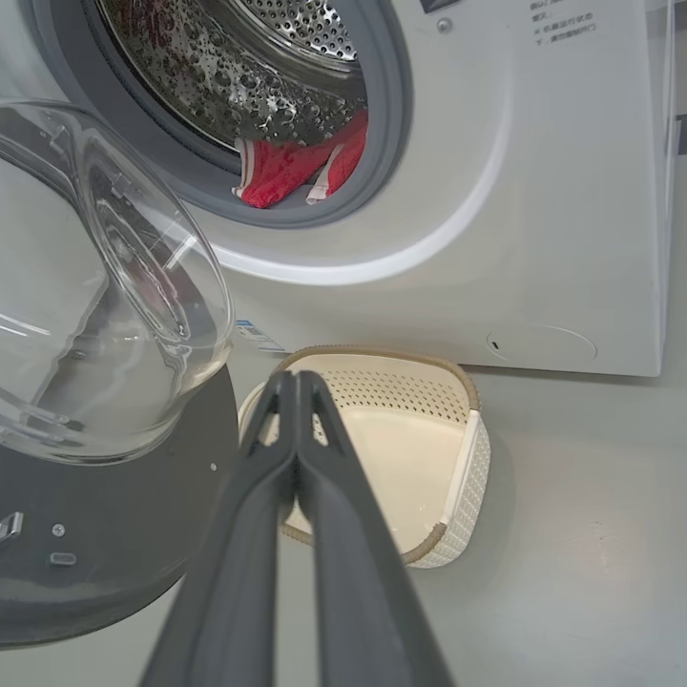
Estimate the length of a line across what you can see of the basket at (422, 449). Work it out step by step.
Real span ~ 23.1 cm
Opposite edges: (356, 346), (473, 527)
Span in the image = sqrt((473 - 356)**2 + (527 - 346)**2) = 216 px
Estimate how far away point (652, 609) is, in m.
0.41
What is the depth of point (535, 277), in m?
0.39
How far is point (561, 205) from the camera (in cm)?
32.3
